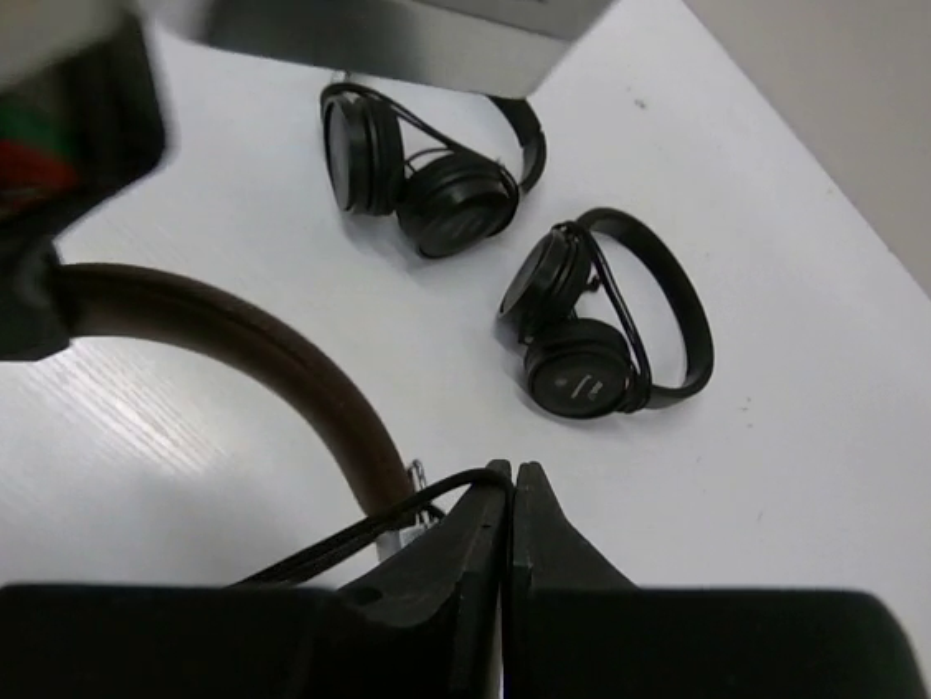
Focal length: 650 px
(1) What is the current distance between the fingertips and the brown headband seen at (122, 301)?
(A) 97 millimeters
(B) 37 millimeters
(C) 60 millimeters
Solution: (A) 97 millimeters
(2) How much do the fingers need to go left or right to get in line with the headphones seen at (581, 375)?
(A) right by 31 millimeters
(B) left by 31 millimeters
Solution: (A) right by 31 millimeters
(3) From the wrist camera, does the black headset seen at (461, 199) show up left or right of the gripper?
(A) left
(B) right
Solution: (A) left
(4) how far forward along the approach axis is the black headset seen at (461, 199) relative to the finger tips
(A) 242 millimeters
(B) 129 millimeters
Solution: (A) 242 millimeters
